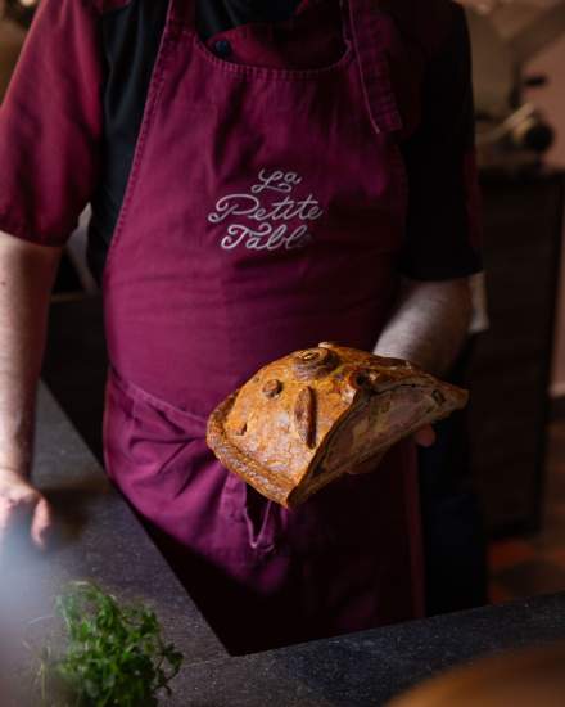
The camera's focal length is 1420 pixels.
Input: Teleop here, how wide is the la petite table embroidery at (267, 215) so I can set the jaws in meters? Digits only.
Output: 0.11
